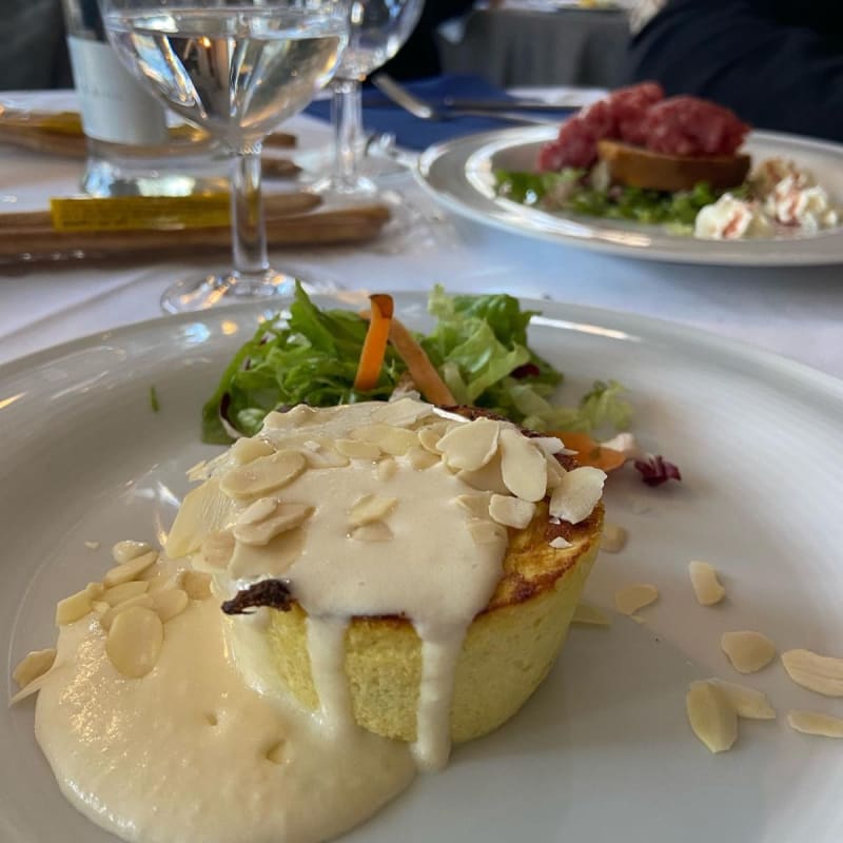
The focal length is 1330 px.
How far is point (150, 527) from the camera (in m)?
0.509
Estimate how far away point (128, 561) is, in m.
0.493
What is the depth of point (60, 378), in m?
0.545
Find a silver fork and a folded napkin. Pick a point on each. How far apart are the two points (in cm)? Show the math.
Silver fork: pixel (447, 113), depth: about 93.7 cm
Folded napkin: pixel (433, 96), depth: about 100.1 cm
Gap in the image plane: about 2.9 cm
Depth gap = 100.1 - 93.7 = 6.4 cm
Straight-line distance = sqrt(gap in the image plane^2 + depth gap^2) = sqrt(2.9^2 + 6.4^2) = 7.0 cm
